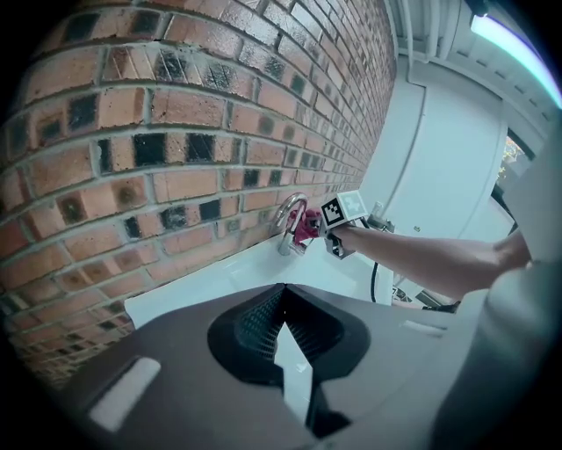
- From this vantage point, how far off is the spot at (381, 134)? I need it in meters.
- I'd estimate 1.062 m.
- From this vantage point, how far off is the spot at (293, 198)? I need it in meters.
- I'd estimate 0.305 m.
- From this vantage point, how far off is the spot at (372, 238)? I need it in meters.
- I'd estimate 0.234 m.
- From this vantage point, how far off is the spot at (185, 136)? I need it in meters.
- I'd estimate 0.148 m.
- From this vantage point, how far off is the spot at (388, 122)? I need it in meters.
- I'd estimate 0.966 m.
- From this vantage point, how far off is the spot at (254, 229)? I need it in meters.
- I'd estimate 0.391 m.
